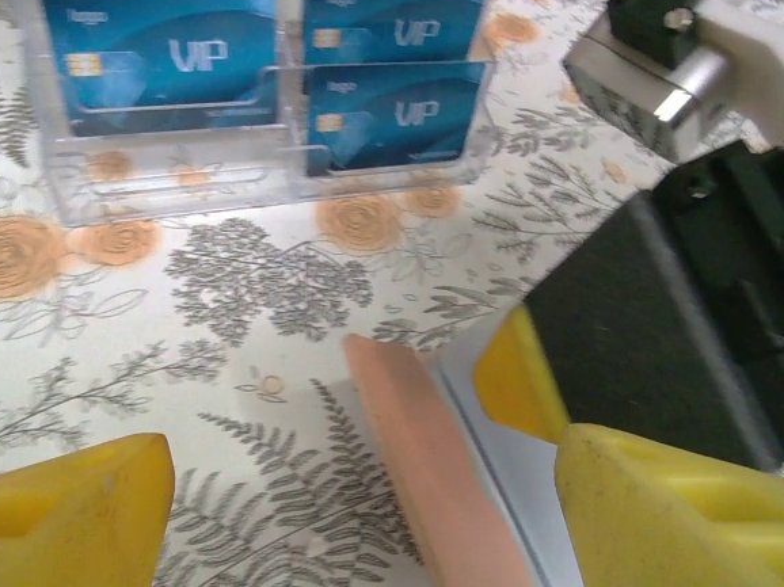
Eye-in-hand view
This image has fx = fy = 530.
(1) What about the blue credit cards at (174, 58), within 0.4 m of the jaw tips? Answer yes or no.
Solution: yes
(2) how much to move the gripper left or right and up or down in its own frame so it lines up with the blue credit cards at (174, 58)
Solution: 0.075 m to the left; 0.053 m up
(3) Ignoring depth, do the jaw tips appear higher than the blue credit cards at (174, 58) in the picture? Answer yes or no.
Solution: no
